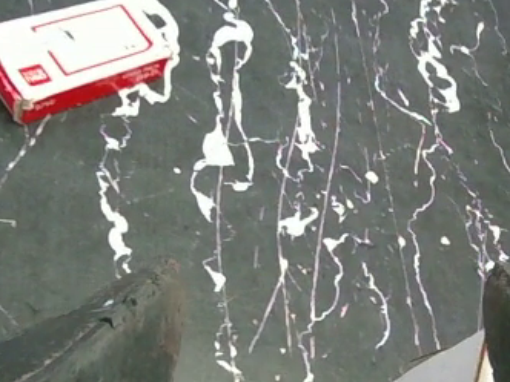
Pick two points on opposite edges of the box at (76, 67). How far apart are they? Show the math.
Real size: about 4.0 cm
Edges: (57, 10), (88, 100)
Size in the image = sqrt((88 - 57)^2 + (100 - 10)^2) = 95 px
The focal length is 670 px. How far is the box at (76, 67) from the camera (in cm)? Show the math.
Depth = focal length * real size / size in the image = 670 * 4.0 / 95 = 28.2 cm
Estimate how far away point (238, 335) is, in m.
0.26
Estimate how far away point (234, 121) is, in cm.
31.0
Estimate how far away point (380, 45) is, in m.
0.39
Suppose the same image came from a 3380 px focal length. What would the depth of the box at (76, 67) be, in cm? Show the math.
Depth = focal length * real size / size in the image = 3380 * 4.0 / 95 = 142.3 cm
